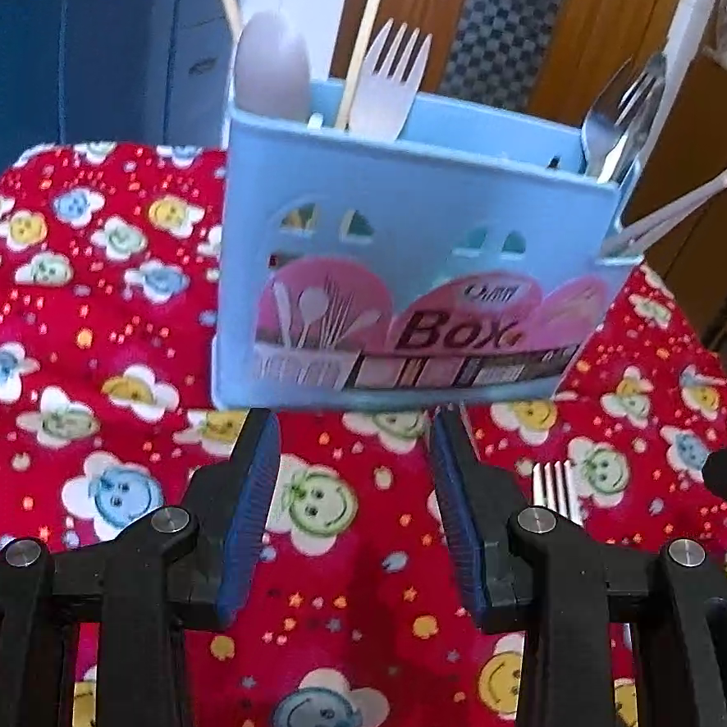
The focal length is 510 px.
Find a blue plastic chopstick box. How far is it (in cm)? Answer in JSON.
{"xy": [426, 268], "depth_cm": 17.7}
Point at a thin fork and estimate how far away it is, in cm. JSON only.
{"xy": [554, 480], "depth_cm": 21.7}
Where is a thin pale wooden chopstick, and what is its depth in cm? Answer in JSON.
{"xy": [371, 13], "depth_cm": 18.2}
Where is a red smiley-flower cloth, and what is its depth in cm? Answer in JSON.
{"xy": [34, 390], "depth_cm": 20.1}
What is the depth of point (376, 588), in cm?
16.6
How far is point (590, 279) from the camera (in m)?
0.21
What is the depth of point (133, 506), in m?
0.16
